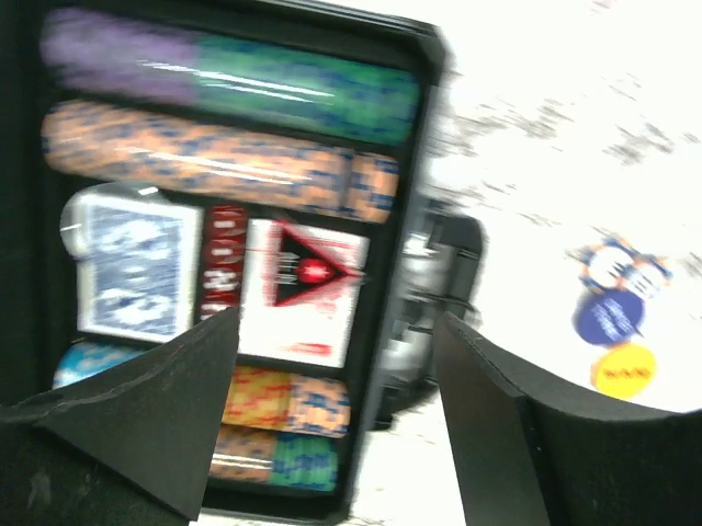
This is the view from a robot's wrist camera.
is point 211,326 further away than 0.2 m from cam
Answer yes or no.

No

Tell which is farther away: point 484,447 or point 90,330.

Point 90,330

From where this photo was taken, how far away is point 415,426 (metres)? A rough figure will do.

0.34 m

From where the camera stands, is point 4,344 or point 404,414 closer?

Point 4,344

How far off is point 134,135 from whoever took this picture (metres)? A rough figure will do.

0.22 m

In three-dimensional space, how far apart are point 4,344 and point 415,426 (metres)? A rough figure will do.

0.28 m

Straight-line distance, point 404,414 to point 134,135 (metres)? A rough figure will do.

0.26 m

